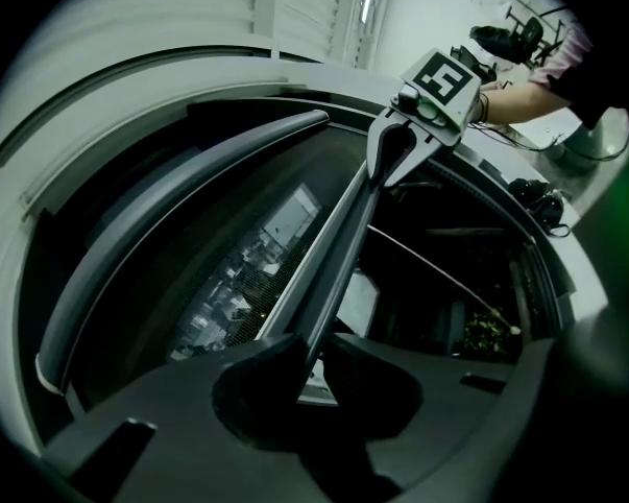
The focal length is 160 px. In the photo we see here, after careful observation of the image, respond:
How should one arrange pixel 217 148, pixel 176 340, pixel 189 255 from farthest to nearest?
1. pixel 217 148
2. pixel 189 255
3. pixel 176 340

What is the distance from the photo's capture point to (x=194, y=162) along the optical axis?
0.494 ft

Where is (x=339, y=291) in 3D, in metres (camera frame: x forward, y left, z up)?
(0.120, -0.020, -0.031)

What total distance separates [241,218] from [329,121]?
397mm

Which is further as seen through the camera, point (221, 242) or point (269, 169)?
point (269, 169)

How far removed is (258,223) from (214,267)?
59mm

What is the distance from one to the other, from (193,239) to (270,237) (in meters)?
0.080

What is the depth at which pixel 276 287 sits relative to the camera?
0.410ft

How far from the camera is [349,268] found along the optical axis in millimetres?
128

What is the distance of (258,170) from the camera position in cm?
19.6

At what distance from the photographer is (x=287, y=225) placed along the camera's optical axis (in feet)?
0.499

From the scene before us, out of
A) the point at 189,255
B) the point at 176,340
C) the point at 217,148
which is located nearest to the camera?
the point at 176,340

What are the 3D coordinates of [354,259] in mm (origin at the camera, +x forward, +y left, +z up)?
(132, -34, -7)

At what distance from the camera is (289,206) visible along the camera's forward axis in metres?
0.163

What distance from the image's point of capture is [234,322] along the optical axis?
0.109m

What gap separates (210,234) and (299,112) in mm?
469

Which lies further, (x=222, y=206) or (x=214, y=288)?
(x=222, y=206)

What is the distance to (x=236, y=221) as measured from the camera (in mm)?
148

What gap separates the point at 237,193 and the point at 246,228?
5.3 cm

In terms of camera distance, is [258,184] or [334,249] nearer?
[334,249]

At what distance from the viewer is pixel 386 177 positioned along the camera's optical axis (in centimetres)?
19.9

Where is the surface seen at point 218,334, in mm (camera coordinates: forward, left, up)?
(104, 76, -66)

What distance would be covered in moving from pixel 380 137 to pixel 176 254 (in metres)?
0.285
